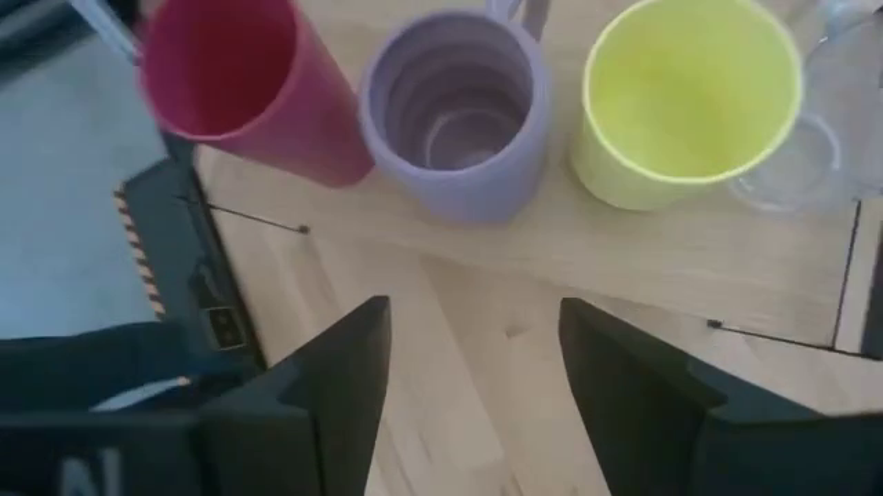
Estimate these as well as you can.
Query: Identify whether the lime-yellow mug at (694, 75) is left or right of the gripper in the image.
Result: Right.
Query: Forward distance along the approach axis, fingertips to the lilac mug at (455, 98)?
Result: 17.3 cm.
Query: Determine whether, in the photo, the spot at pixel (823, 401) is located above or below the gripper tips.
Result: Below.
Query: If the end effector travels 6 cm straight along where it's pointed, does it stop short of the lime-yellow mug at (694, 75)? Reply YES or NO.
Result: YES.
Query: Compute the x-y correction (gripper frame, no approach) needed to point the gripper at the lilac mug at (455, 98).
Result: 0.2 cm to the left, 4.5 cm up.
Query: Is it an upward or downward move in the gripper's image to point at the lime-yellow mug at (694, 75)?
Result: Up.
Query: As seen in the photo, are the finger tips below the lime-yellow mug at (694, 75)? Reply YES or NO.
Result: YES.
